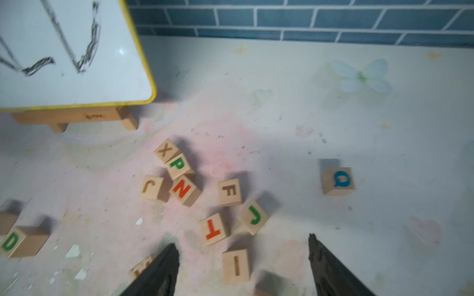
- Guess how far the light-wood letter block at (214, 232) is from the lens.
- Approx. 0.209 meters
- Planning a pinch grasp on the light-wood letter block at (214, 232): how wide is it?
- Approx. 0.031 meters
